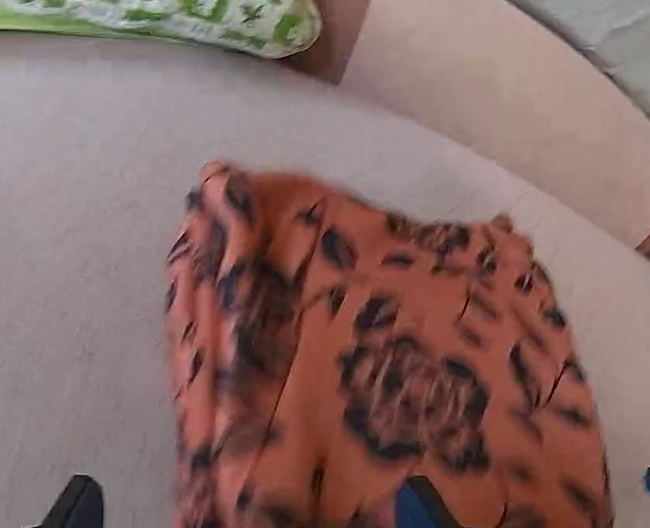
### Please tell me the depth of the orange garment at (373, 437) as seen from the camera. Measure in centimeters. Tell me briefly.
The depth is 17 cm.

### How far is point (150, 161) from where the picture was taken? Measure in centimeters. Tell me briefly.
Maybe 29 cm.

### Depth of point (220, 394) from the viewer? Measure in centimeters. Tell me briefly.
It's about 16 cm away.

